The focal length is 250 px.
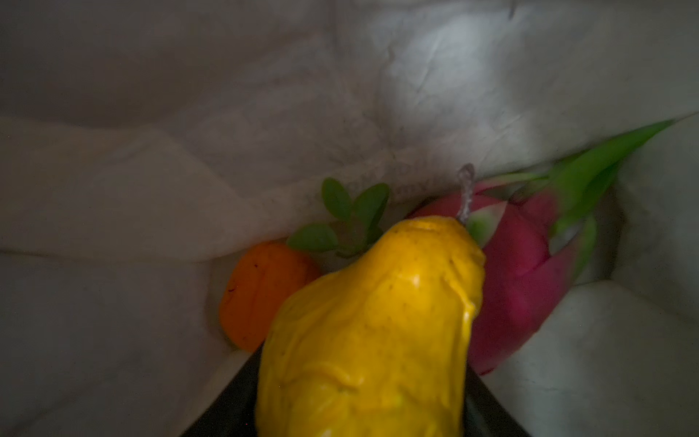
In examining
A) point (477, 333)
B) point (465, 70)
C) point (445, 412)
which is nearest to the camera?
point (445, 412)

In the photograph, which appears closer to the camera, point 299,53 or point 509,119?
point 299,53

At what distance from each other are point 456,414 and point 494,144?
10.4cm

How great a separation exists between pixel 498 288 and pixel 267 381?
0.09 m

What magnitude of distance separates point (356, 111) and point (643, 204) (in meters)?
0.15

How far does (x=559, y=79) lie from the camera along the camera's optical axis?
9.0cm

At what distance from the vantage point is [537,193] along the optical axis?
121 millimetres

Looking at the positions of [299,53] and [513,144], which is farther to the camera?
[513,144]

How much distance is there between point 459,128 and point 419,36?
44mm

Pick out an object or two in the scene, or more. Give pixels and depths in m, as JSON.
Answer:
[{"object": "yellow pear", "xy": [371, 321], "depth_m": 0.064}, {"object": "pink dragon fruit", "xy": [510, 265], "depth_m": 0.105}]

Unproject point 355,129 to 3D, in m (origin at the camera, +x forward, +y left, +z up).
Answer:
(0.102, -0.002, 0.032)

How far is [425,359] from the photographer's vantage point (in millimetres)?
61

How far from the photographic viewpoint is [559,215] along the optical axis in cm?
11.7

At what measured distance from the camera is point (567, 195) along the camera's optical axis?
0.391 feet

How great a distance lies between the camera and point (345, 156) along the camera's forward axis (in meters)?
0.12

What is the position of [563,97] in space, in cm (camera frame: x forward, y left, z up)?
(9.8, -8.5, 4.2)

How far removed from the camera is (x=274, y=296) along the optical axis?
149mm

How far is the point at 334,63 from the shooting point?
78 millimetres
